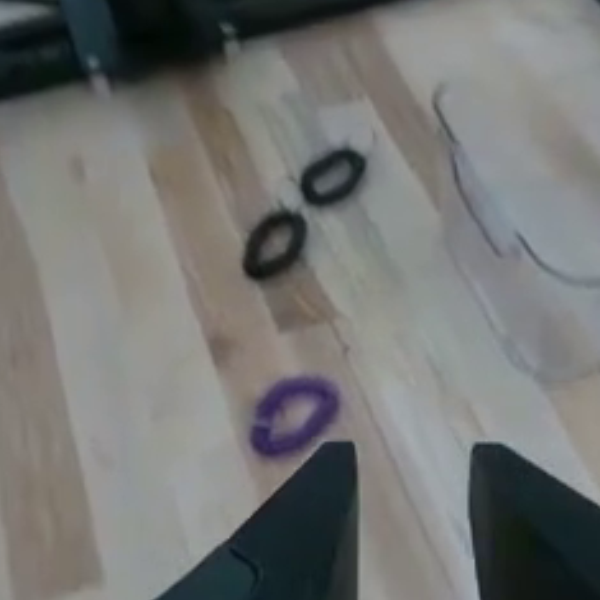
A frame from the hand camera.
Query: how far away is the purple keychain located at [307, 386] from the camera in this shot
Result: about 48.3cm
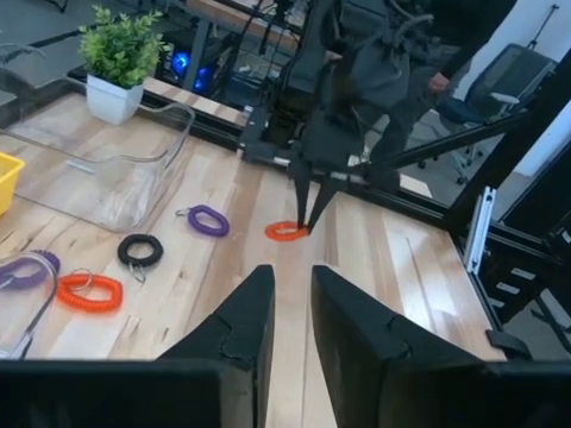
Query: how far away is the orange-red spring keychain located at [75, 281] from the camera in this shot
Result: about 37.8cm
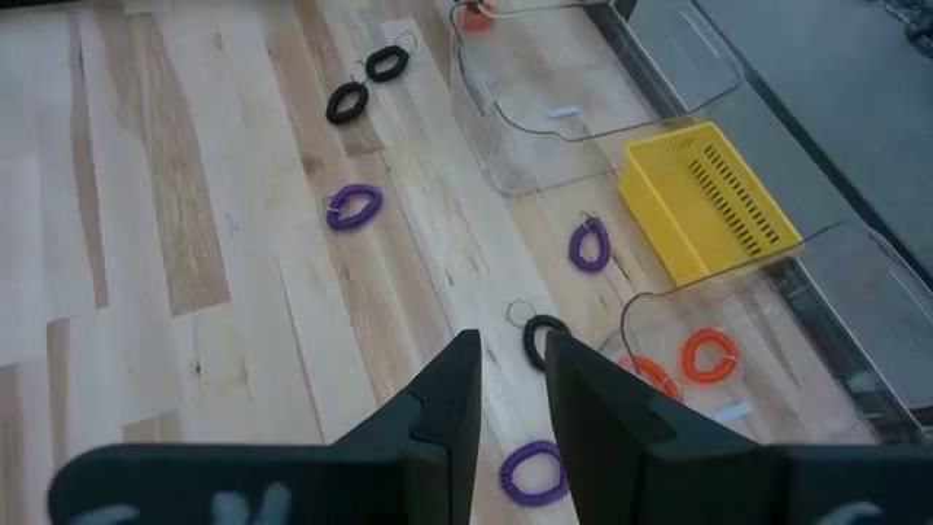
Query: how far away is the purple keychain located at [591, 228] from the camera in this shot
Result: about 46.7cm
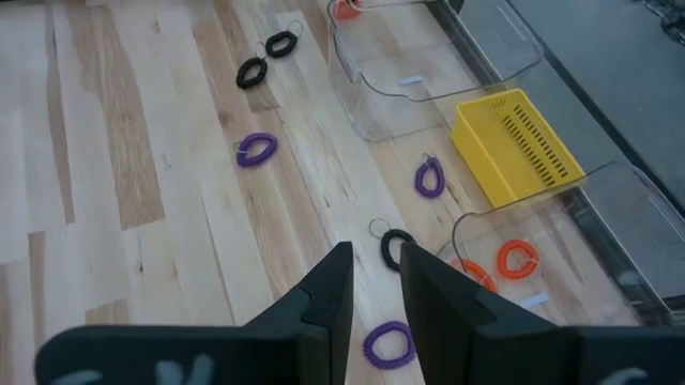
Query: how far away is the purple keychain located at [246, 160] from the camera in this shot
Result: about 43.0cm
